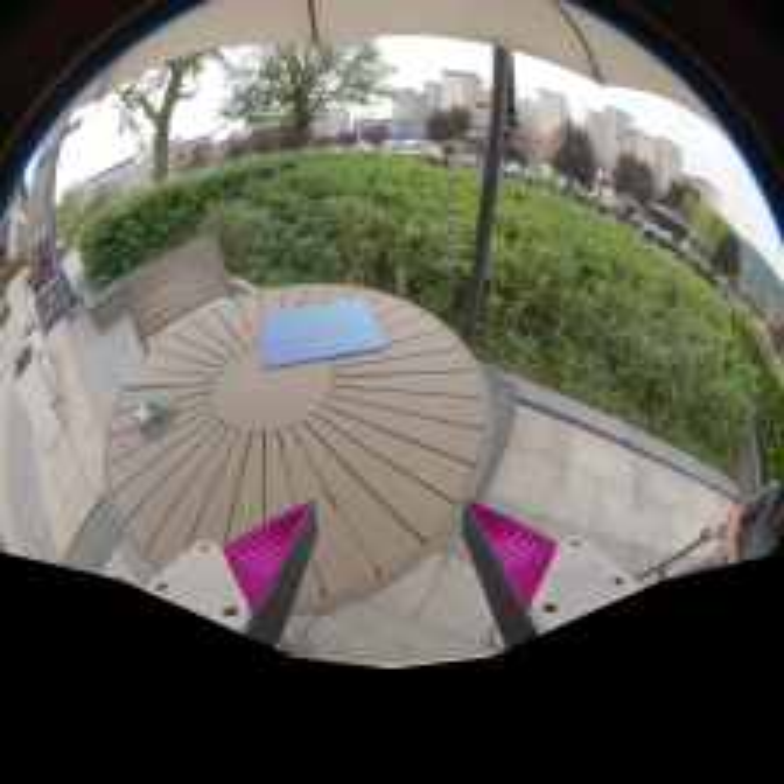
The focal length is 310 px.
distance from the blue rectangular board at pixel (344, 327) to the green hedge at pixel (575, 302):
142.7 centimetres
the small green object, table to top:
2.9 centimetres
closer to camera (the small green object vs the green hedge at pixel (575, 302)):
the small green object
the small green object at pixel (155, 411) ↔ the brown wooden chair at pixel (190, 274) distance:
85.3 centimetres
